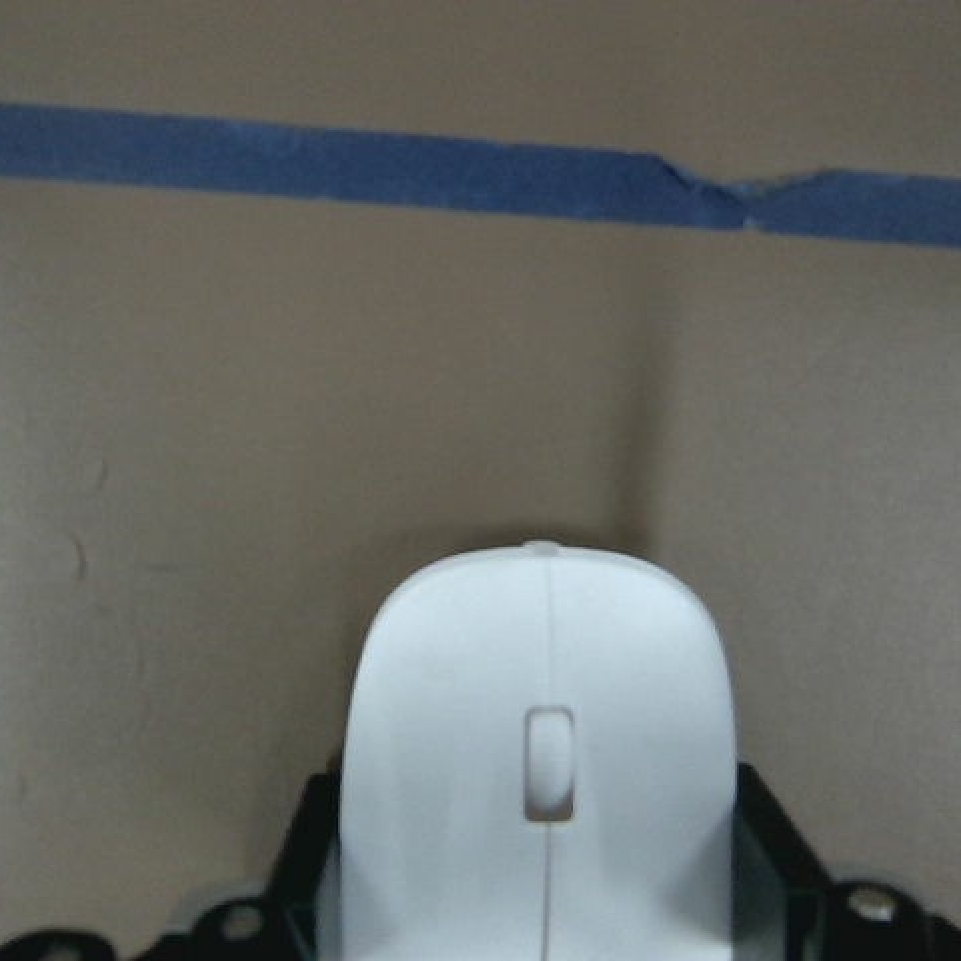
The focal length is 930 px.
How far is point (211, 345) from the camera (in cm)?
13.6
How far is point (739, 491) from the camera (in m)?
0.144
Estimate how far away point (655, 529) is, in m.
0.145
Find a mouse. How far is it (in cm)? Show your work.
Position in the image: (537, 801)
Edge pixels: (345, 750), (733, 750)
Apparent size = 733 - 345 = 388 px
Actual size: about 5.6 cm
Distance from the camera = focal length * actual size / apparent size = 930 * 5.6 / 388 = 13.4 cm
